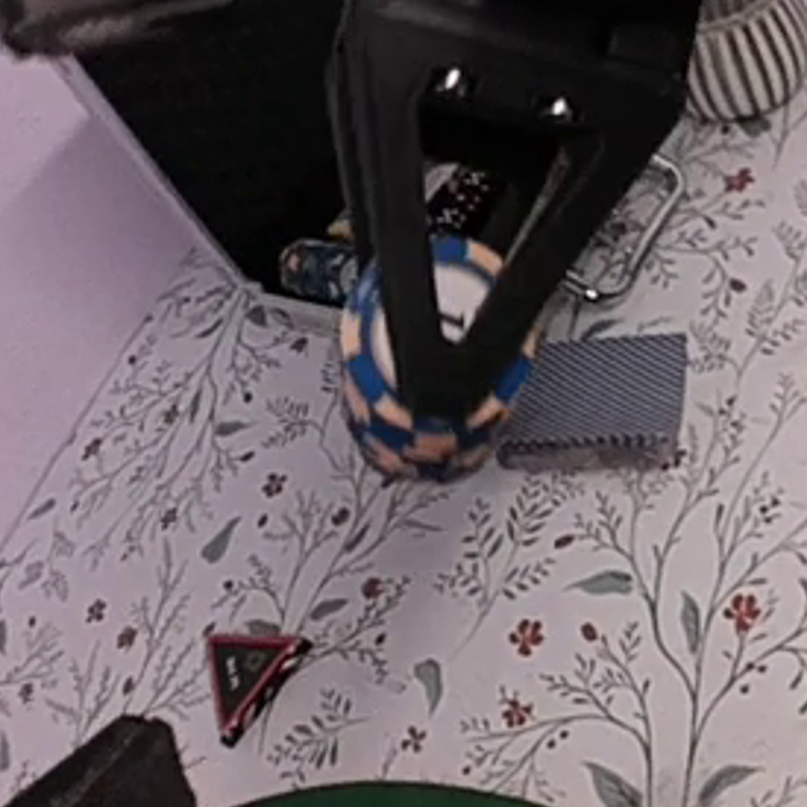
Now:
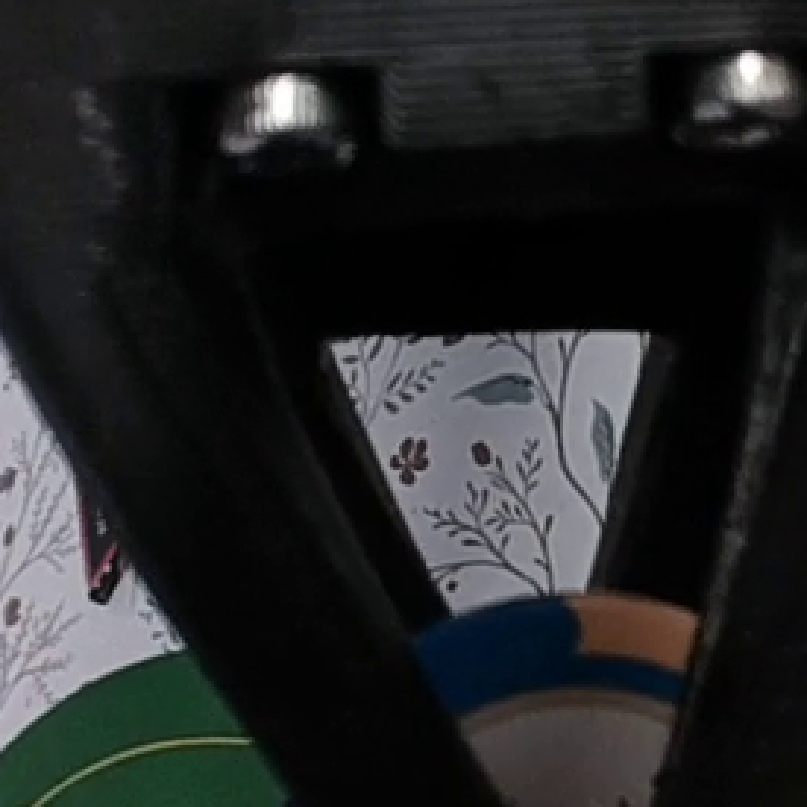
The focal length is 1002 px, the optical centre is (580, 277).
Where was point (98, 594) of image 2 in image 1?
[227, 739]
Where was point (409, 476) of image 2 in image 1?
[526, 649]
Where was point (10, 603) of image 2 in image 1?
hidden
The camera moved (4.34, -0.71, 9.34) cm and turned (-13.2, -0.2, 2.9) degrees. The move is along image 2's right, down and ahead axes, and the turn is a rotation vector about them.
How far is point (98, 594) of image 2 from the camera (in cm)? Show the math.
Match in image 1: (227, 739)
Lens distortion: too large to triangulate
Depth ≈ 37.8 cm
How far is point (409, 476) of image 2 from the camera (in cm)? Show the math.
Match in image 1: (526, 649)
Lens distortion: too large to triangulate
Depth ≈ 34.3 cm
